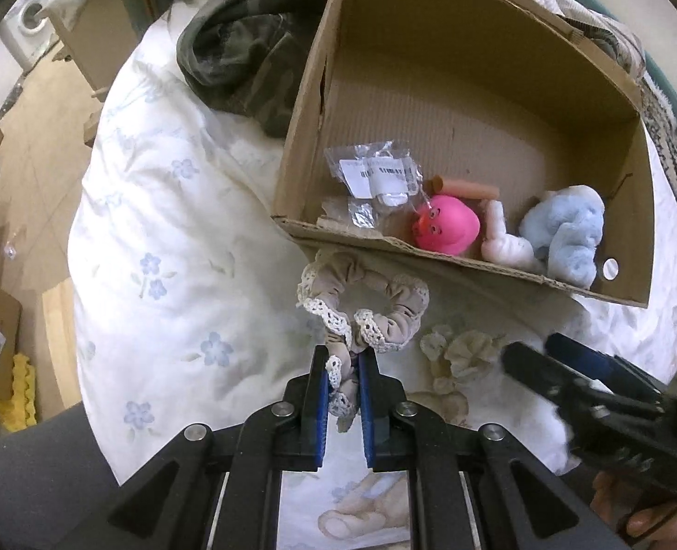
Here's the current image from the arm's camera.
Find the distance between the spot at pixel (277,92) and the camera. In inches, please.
Close to 7.1 in.
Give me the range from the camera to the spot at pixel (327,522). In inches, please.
About 5.8 in.
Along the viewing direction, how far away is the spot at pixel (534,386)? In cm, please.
The depth is 10.6 cm.
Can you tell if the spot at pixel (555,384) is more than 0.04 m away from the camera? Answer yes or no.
yes
